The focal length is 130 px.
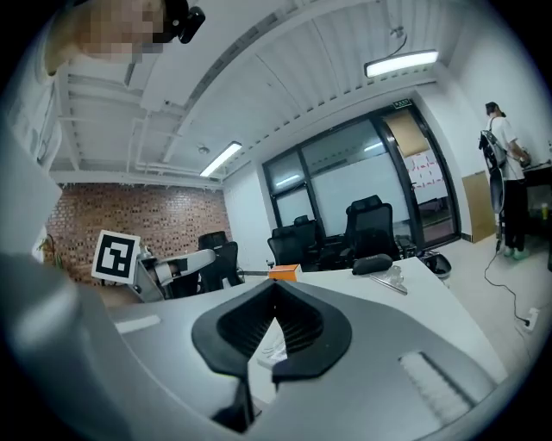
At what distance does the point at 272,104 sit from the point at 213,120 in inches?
38.39

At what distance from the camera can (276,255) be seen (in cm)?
187.5

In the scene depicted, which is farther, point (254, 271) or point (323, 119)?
point (254, 271)

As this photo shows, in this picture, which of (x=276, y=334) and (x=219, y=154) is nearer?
(x=276, y=334)

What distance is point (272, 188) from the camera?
2.976 metres

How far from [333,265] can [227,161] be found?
124.28 inches

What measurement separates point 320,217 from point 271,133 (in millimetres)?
1951

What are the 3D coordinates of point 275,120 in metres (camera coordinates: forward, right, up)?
(2.045, -0.033, 1.722)

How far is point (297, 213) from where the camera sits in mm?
2676

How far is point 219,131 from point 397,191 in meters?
3.203

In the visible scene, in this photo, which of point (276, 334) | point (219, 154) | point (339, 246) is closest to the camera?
point (276, 334)

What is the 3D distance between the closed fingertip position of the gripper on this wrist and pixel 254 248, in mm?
2946

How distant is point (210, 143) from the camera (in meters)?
2.174

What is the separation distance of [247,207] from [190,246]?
1.551 meters

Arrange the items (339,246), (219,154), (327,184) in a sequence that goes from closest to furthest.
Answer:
1. (339,246)
2. (219,154)
3. (327,184)

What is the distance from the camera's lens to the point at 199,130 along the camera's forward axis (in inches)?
69.74

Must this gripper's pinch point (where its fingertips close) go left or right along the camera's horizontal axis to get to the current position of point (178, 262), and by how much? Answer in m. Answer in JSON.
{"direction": "left", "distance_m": 0.148}

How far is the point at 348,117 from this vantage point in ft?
6.154

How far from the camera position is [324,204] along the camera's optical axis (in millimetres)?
2372

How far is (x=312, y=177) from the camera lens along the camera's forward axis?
97.45 inches

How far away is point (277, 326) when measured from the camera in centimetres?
32.0

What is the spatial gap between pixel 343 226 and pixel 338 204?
0.403 meters

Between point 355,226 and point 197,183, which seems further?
point 197,183

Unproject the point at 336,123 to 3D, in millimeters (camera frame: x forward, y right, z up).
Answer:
(2032, 1123, 1734)

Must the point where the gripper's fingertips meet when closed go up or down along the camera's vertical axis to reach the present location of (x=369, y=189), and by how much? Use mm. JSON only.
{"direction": "up", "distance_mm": 500}

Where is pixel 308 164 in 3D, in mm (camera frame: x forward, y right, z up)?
(2504, 630, 1041)

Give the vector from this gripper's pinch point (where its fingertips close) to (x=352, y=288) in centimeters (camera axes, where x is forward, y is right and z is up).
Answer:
(29.0, 27.9, -21.2)
